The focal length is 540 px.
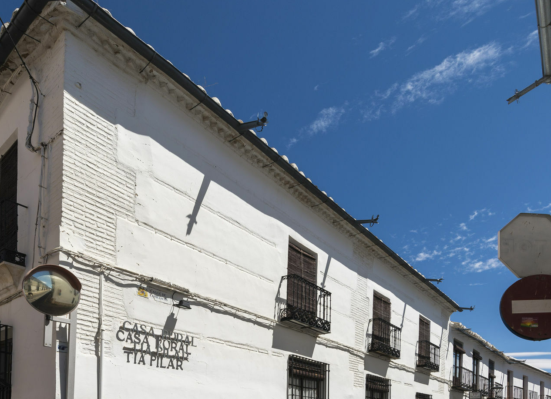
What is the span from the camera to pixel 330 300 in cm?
1230

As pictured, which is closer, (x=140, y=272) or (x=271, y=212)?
(x=140, y=272)

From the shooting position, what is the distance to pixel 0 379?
665cm

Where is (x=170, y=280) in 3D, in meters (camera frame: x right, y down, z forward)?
(-1.52, 1.17, 7.67)

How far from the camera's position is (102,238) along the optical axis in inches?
263

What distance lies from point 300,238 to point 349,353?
128 inches

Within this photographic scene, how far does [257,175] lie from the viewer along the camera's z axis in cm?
1036

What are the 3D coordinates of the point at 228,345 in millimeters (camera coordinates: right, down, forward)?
(-749, 2335, 8518)

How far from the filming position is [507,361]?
92.1 ft

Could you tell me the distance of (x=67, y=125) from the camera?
6.58 meters

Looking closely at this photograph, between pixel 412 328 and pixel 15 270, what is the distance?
13376 mm

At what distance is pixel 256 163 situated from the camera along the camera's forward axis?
10.3 m

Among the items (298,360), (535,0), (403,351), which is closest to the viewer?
(535,0)

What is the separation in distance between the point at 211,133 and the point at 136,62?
198 centimetres

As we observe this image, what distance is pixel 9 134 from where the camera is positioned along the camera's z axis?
7836 millimetres

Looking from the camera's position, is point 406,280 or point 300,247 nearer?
point 300,247

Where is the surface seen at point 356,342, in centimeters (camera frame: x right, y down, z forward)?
(194, 345, 1316)

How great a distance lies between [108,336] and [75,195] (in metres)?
1.79

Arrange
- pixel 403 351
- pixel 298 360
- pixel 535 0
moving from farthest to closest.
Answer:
pixel 403 351, pixel 298 360, pixel 535 0

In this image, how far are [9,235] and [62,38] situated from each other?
278 cm

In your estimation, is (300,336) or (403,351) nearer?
(300,336)

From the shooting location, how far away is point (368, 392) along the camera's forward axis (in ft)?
44.6

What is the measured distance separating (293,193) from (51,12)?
240 inches
